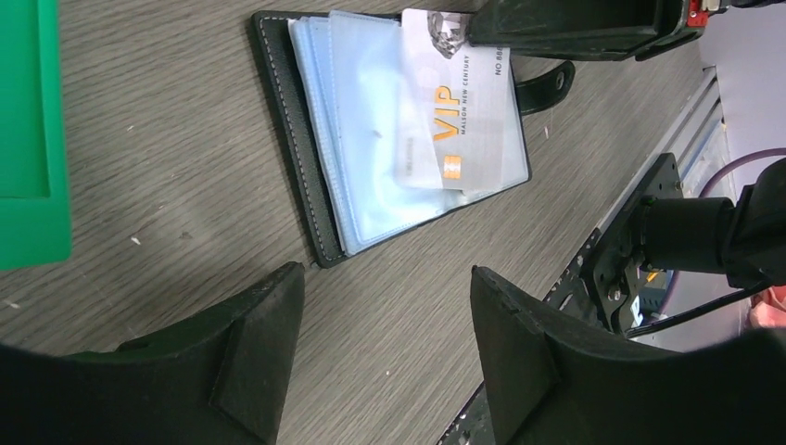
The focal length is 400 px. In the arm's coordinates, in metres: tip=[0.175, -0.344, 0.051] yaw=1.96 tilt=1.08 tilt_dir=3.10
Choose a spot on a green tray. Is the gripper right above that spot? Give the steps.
Green tray: at (33, 173)
Where the gripper would land: (335, 268)
Error right in the image ~ -0.099 m
Error up in the image ~ 0.027 m
Image right, in the arm's axes = (cos(yaw), sin(yaw)) = (cos(1.96), sin(1.96)) = (-0.379, 0.925)
Image up, in the arm's axes = (-sin(yaw), cos(yaw)) = (-0.925, -0.379)
Move = error right * image right + error up * image up = -0.099 * (-0.379, 0.925) + 0.027 * (-0.925, -0.379) = (0.013, -0.102) m
Target = tip + move = (0.175, -0.344) + (0.013, -0.102) = (0.188, -0.446) m
Distance to move = sqrt(0.013**2 + (-0.102)**2) = 0.103 m
Lined up (within 0.02 m)? 0.103 >= 0.02, so no
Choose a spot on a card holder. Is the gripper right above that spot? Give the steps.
Card holder: at (269, 31)
Where the gripper would land: (335, 268)
Error right in the image ~ -0.036 m
Error up in the image ~ 0.092 m
Image right, in the arm's axes = (cos(yaw), sin(yaw)) = (cos(1.96), sin(1.96)) = (-0.379, 0.925)
Image up, in the arm's axes = (-sin(yaw), cos(yaw)) = (-0.925, -0.379)
Move = error right * image right + error up * image up = -0.036 * (-0.379, 0.925) + 0.092 * (-0.925, -0.379) = (-0.071, -0.068) m
Target = tip + move = (0.175, -0.344) + (-0.071, -0.068) = (0.104, -0.412) m
Distance to move = sqrt((-0.071)**2 + (-0.068)**2) = 0.098 m
Lined up (within 0.02 m)? 0.098 >= 0.02, so no
